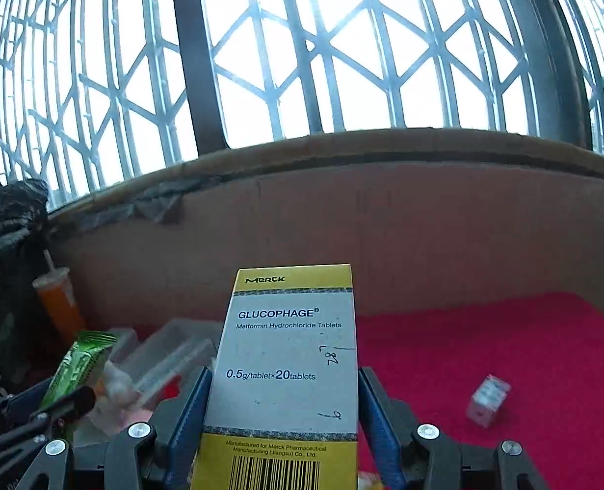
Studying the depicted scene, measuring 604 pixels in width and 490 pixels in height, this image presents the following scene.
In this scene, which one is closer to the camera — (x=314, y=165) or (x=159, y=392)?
(x=159, y=392)

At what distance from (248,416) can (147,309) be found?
0.538m

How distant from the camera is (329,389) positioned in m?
0.095

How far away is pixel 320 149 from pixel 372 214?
0.133 metres

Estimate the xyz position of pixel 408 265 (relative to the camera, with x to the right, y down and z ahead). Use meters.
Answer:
(0.177, 0.031, 0.480)

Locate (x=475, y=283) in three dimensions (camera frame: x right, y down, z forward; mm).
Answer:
(313, 59, 479)

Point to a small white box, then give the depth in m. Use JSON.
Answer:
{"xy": [489, 399], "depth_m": 0.250}

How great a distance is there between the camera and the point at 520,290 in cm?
47.2

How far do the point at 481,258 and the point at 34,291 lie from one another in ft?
2.780

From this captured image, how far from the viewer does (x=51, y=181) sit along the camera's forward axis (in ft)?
2.295

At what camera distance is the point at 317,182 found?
1.500 feet

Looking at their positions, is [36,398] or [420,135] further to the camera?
[420,135]

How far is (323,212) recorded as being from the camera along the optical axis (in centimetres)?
46.9

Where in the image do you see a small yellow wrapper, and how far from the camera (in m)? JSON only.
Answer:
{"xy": [370, 487], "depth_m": 0.198}

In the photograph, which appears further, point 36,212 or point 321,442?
point 36,212

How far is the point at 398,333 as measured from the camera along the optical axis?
447 mm

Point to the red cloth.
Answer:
(555, 372)

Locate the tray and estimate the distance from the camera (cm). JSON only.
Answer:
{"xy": [182, 347], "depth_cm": 42.7}

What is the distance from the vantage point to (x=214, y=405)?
0.094 metres

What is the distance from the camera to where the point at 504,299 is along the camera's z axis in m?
0.480
